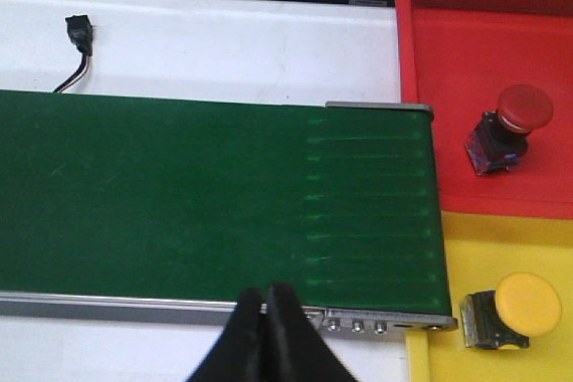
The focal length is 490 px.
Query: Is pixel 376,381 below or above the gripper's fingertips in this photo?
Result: Below.
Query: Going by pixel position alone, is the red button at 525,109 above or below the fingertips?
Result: Above.
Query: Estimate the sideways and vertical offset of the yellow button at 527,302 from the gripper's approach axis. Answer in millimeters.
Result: 151 millimeters to the right and 94 millimeters down.
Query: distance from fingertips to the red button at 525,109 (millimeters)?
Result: About 314 millimeters.
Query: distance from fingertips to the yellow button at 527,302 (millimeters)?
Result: About 237 millimeters.
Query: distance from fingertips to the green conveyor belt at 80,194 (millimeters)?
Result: About 250 millimeters.
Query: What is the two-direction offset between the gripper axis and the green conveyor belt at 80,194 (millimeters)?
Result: 126 millimeters to the left and 48 millimeters down.
